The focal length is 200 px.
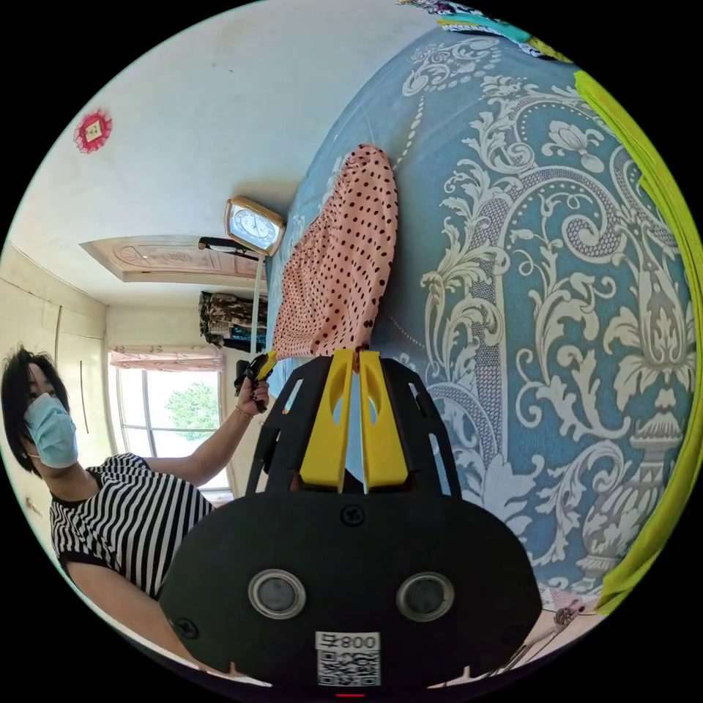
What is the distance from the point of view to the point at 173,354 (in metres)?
2.59

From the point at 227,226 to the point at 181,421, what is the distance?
356.0 centimetres

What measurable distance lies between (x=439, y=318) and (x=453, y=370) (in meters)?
0.05

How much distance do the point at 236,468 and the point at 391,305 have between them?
4.20 metres

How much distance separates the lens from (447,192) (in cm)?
15.8

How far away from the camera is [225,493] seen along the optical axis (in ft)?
10.10

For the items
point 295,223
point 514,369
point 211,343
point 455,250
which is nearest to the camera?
point 514,369

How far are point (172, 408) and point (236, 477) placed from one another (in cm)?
173.1

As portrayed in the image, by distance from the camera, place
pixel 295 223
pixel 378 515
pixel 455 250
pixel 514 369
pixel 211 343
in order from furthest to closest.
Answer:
pixel 211 343, pixel 295 223, pixel 455 250, pixel 514 369, pixel 378 515

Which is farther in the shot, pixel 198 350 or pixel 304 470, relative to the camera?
pixel 198 350

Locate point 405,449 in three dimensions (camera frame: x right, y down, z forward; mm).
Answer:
(19, 32, 68)

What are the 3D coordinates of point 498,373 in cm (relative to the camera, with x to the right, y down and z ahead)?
(10.8, 1.0, 12.8)

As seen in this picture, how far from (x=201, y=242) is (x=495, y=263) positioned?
5.944 feet

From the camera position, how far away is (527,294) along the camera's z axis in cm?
10.7

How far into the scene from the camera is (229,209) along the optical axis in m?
0.84

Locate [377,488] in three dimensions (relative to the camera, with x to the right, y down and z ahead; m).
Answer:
(0.009, 0.043, 0.060)

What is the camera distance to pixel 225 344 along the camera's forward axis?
2.76 metres

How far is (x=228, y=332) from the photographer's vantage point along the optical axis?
7.965 ft

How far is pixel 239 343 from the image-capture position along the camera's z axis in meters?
2.81

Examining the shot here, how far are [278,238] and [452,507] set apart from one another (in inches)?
52.16

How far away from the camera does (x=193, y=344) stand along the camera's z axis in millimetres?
2801

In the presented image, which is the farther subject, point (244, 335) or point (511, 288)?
point (244, 335)

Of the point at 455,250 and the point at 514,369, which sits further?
the point at 455,250
